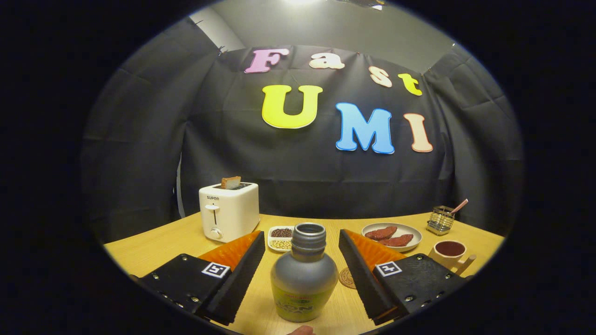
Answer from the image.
what is distance of the plate at <410, 231> to the camera
Don't use digits.
Answer: Thirty-seven centimetres
What's the camera's distance to the toaster at <229, 211>? Don't use digits.
Answer: Thirty-one centimetres
From the camera's viewpoint, is the spot at <354, 75> closer in than the spot at <330, 229>?
Answer: No
